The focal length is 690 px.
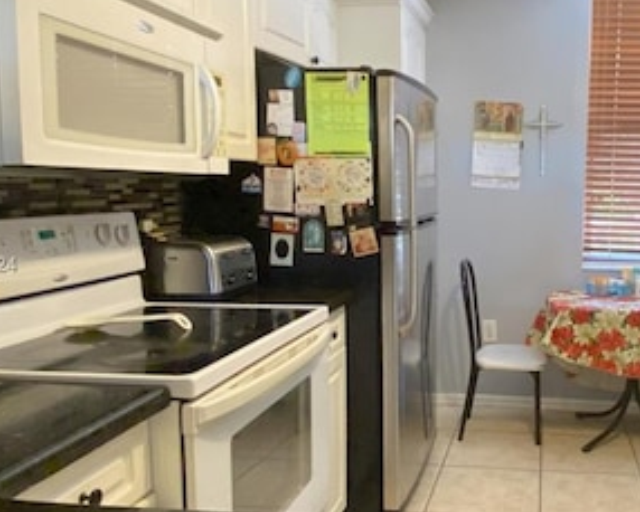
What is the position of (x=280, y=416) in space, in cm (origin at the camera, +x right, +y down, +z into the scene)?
(-9, 43, 186)

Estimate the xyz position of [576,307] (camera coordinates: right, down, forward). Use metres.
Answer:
(1.19, 0.24, 3.03)

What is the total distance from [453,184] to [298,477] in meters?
2.12

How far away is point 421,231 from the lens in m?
2.80

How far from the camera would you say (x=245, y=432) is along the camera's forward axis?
1.64 m

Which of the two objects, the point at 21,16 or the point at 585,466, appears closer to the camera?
the point at 21,16

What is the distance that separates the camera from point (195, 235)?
8.59 feet

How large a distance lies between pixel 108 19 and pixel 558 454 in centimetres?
261

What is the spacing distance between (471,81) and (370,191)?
1.50 metres

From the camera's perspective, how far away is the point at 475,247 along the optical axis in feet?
12.0

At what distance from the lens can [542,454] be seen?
10.2 feet

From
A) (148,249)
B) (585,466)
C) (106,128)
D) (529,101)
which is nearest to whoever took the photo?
(106,128)

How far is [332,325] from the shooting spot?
2.30 m

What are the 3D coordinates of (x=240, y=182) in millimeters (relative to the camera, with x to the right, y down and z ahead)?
(-269, -270, 2640)

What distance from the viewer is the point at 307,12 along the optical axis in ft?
9.48

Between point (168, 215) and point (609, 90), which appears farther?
point (609, 90)

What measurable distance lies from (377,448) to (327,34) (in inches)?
70.9

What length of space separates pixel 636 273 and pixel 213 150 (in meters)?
2.29

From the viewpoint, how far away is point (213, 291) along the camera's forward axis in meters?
2.36

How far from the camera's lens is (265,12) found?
8.33 feet

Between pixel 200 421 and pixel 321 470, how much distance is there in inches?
33.2

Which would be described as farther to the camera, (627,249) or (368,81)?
(627,249)

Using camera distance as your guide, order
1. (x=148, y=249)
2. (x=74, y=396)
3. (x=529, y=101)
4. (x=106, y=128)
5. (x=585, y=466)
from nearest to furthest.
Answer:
(x=74, y=396)
(x=106, y=128)
(x=148, y=249)
(x=585, y=466)
(x=529, y=101)
